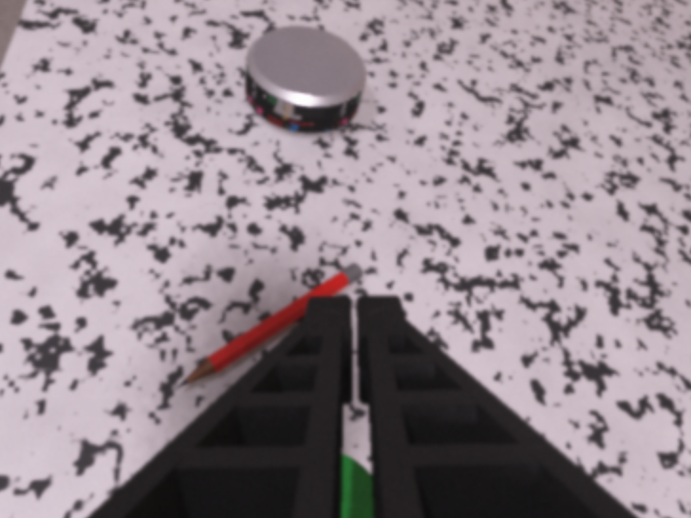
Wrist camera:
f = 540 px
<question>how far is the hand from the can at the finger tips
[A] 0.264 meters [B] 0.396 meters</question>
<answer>A</answer>
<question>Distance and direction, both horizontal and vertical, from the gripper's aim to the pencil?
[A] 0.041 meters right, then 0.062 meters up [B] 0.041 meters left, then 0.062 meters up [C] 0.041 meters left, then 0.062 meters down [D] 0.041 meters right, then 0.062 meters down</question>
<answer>C</answer>
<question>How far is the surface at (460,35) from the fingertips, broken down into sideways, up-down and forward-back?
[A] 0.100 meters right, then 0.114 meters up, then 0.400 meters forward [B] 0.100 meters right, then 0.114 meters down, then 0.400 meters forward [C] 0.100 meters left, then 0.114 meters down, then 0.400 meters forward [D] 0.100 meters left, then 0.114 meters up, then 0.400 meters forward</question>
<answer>A</answer>
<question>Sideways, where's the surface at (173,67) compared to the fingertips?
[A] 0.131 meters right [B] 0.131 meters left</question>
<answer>B</answer>
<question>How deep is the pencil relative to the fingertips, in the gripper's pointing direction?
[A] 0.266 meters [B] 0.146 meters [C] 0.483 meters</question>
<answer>B</answer>
